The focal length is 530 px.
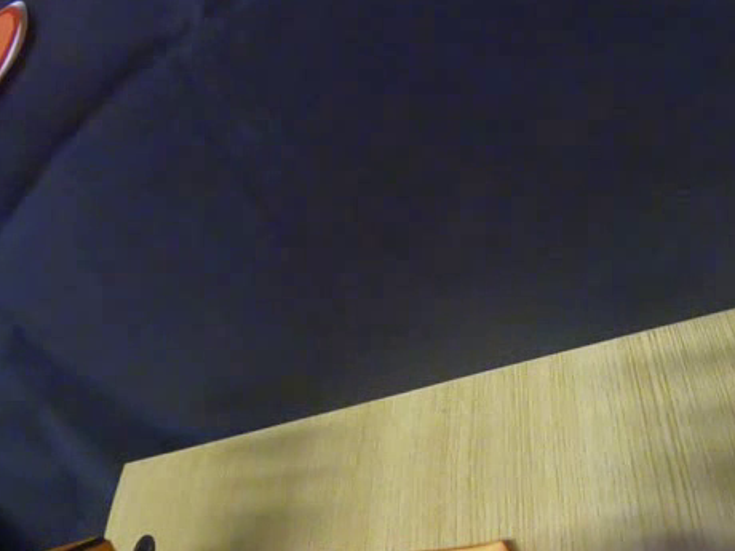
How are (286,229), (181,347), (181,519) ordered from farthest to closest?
(181,519)
(181,347)
(286,229)

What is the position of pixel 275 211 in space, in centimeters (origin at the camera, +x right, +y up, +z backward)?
(-4.9, 3.8, -26.1)

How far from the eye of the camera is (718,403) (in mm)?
224

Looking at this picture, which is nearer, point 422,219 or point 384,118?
point 384,118

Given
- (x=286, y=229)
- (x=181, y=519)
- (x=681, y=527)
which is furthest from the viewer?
(x=181, y=519)

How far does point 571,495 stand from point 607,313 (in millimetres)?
126

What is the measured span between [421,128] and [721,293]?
206 mm

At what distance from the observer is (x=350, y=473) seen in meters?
0.349

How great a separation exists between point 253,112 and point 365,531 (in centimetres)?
28.1

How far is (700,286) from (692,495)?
13.9 centimetres

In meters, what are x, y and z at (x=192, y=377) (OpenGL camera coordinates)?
(-0.153, -0.086, -0.412)

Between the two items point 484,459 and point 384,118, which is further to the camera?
point 484,459

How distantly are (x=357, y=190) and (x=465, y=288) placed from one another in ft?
0.300

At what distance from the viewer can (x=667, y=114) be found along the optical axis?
0.178m

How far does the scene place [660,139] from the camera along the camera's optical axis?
0.616ft

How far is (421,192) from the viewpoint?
0.239 metres

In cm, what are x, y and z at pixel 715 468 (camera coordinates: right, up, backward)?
(17.0, -10.8, -19.5)

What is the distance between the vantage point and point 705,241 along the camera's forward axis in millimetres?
224

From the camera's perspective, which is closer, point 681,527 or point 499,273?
point 681,527

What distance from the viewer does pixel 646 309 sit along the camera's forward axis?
273mm

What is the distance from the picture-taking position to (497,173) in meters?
0.222

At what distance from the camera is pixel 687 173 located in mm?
197

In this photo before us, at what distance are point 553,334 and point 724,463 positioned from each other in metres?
0.141
